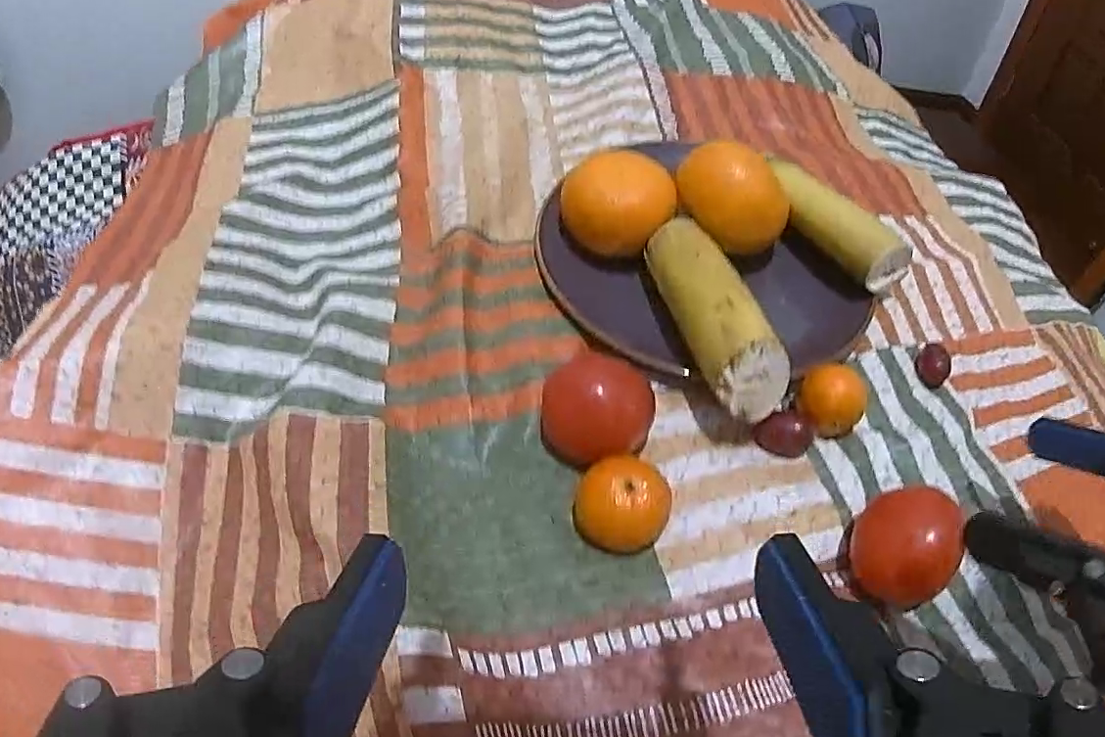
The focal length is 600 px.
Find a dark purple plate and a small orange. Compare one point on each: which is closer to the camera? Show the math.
Dark purple plate: pixel (816, 324), depth ≈ 30.9 cm
Small orange: pixel (623, 502), depth ≈ 22.2 cm
Depths: 22.2 < 30.9
Closer: small orange
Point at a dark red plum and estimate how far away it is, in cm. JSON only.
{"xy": [782, 431], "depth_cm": 26.1}
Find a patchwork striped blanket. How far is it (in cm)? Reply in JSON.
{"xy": [287, 303], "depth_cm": 29.6}
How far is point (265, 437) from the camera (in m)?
0.236
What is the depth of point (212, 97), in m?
0.384
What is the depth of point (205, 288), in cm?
26.8
